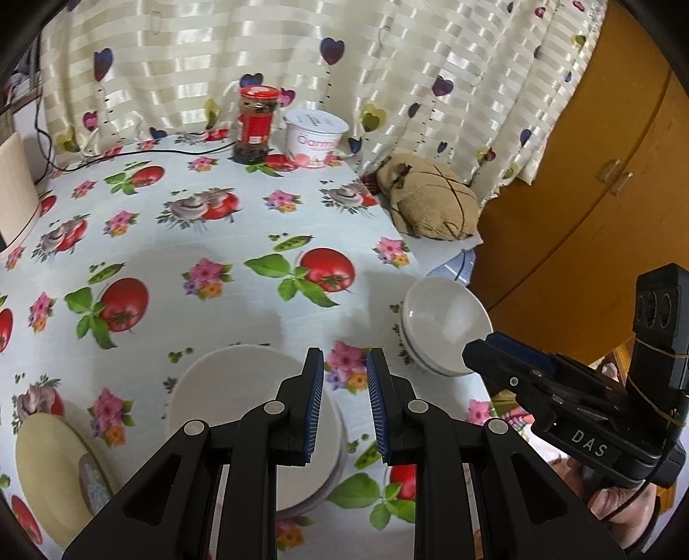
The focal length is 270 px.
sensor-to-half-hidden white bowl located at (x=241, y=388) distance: 6.0 inches
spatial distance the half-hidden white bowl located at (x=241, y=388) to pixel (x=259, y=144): 15.3 inches
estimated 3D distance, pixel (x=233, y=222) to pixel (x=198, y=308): 5.2 inches
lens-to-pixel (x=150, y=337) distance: 8.2 inches
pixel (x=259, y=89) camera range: 12.4 inches
